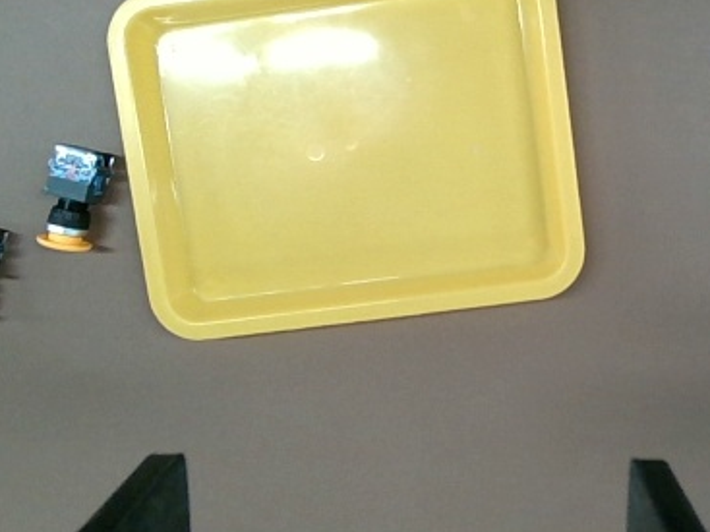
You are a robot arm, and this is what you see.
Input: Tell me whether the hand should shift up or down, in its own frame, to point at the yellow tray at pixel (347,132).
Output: up
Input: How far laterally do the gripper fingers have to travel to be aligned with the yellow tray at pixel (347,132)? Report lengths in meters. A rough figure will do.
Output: left 0.08 m
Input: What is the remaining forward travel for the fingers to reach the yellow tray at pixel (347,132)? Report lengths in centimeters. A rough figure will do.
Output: about 43 cm
